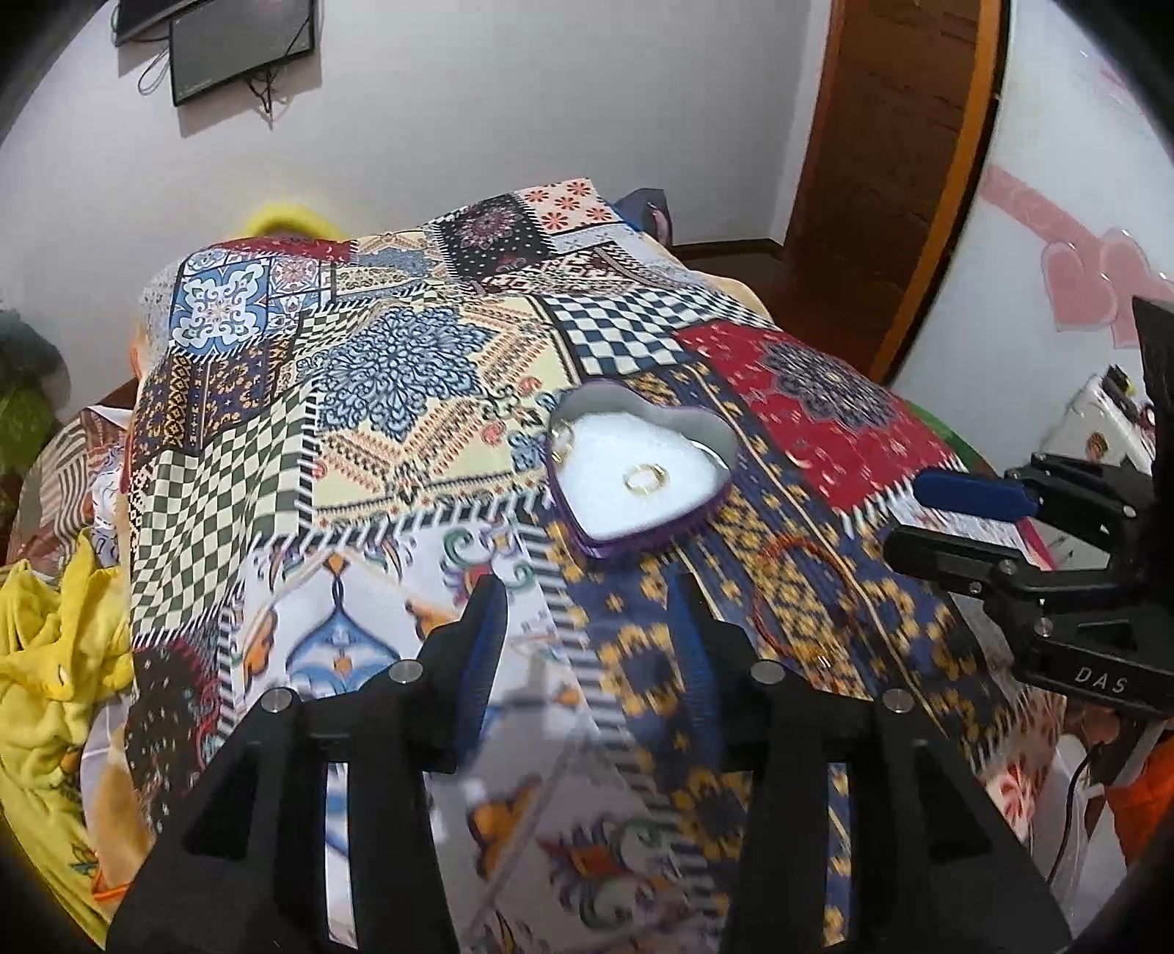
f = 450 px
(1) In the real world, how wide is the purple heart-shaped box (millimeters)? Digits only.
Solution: 89
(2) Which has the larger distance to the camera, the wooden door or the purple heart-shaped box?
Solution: wooden door
